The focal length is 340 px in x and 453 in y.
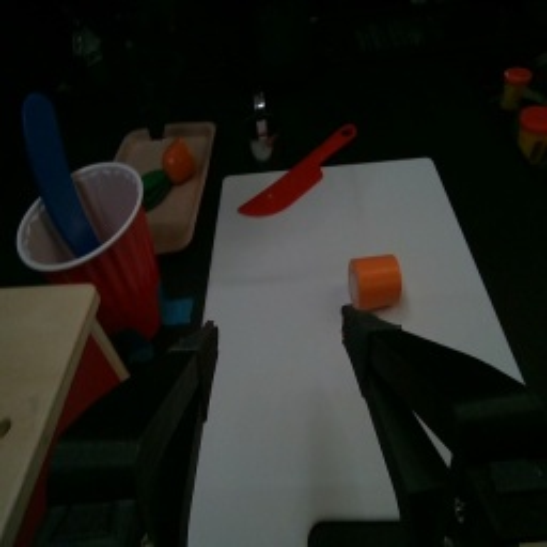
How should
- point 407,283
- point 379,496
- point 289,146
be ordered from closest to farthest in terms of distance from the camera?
point 379,496 → point 407,283 → point 289,146

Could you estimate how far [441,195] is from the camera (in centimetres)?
38.4

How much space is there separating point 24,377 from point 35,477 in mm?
44

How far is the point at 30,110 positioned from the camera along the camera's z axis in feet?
0.851

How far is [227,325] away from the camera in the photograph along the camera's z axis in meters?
0.327

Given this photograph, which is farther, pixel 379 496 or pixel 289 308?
pixel 289 308

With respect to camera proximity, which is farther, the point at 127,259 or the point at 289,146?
the point at 289,146

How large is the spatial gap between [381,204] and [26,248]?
0.343 m

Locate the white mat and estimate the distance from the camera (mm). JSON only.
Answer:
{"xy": [321, 407], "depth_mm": 276}

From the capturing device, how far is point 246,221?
0.398 m

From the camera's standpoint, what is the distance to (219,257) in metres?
0.374

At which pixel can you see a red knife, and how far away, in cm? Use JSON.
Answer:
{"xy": [295, 176], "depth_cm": 42.8}

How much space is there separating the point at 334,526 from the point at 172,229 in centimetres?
29.4

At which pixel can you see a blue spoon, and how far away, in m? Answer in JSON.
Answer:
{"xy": [48, 150], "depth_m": 0.266}

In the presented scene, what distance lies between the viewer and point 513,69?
639 mm

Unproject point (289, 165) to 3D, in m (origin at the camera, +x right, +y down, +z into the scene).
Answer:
(0.020, -0.110, 0.444)

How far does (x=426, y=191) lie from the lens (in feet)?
1.280

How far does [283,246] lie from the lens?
0.372m

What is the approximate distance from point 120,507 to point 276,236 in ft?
1.056

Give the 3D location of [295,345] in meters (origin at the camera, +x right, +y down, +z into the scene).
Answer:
(0.020, 0.047, 0.308)
